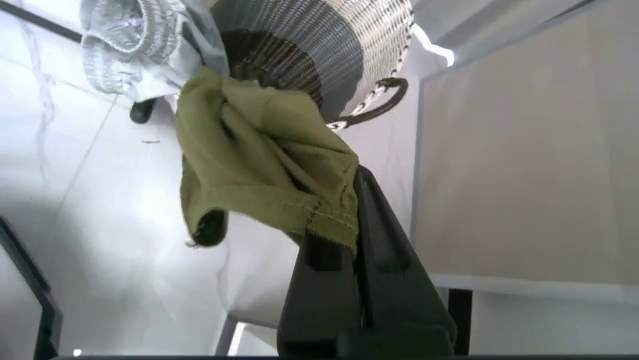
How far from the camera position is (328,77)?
0.858 metres

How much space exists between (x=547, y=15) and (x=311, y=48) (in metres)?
0.953

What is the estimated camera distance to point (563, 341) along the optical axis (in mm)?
823

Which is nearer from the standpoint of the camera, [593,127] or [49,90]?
[49,90]

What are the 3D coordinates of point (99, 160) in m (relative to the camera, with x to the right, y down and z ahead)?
(-0.488, -0.045, 0.717)

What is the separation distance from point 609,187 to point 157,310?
42.18 inches

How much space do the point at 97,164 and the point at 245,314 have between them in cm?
49.3

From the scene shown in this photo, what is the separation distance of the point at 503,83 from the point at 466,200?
1.323 ft

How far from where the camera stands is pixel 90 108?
726mm

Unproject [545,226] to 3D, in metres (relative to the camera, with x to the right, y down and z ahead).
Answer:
(0.581, 0.117, 0.813)

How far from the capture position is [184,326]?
2.424 feet

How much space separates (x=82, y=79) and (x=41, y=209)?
30.1 cm

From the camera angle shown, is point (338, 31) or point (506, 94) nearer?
point (338, 31)

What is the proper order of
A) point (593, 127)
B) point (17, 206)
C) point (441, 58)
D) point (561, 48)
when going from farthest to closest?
point (441, 58), point (561, 48), point (593, 127), point (17, 206)

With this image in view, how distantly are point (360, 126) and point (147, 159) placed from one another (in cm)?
67.5

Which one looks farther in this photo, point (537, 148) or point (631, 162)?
point (537, 148)

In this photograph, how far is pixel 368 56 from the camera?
75.0 cm

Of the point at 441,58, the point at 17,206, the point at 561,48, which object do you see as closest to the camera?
the point at 17,206

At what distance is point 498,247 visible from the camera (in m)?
0.885

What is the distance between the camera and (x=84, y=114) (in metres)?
0.718

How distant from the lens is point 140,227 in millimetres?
734

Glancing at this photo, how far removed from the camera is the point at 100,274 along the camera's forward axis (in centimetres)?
68.0

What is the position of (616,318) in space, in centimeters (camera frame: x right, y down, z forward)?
(71.2, 32.8, 75.9)
